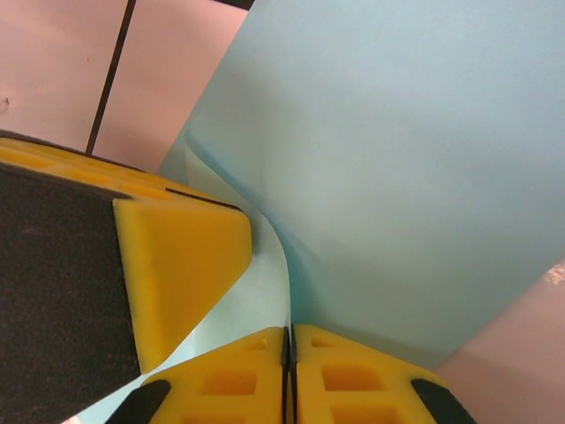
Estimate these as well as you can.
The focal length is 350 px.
Which of the point at (189, 233) and the point at (313, 160) is at the front, depth-wise?
Closer: the point at (189, 233)

What's the distance to the point at (384, 336) from the camera position?
Roughly 0.085m from the viewpoint.

Camera distance of the point at (364, 292)?
It's roughly 0.087m from the lens.

How far from the point at (257, 81) is the point at (249, 208)?
Looks like 0.036m.

how about the point at (249, 208), is it farther than 0.07m from the camera
Return a boolean.
True

What's the range from the camera to the point at (326, 115)?
It's roughly 0.090m from the lens.

What's the 3D distance the point at (313, 160) to the point at (364, 292)?
It's about 0.036m.

Can you tell how far the point at (257, 81) is from the camera?
0.098m from the camera.

